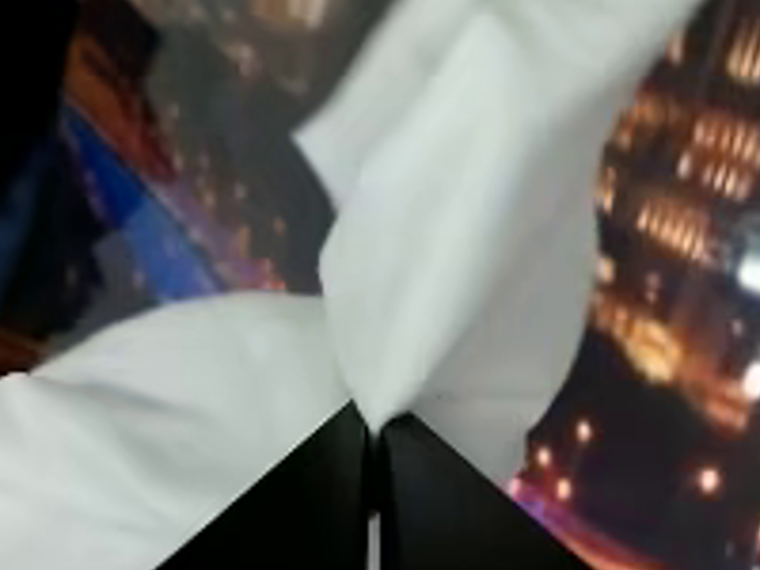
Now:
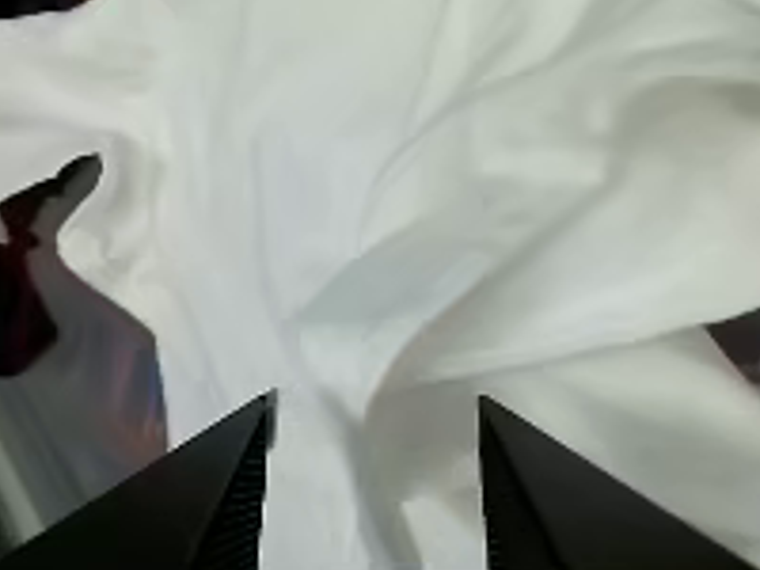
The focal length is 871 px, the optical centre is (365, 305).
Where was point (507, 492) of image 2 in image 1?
on the gripper
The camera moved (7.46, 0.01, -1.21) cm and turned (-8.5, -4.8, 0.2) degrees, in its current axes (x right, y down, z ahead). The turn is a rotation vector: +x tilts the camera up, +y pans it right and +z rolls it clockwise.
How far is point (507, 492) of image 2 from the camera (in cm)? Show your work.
In image 1: it moves with the camera, so can't triangulate
Estimated depth ≈ 16.6 cm
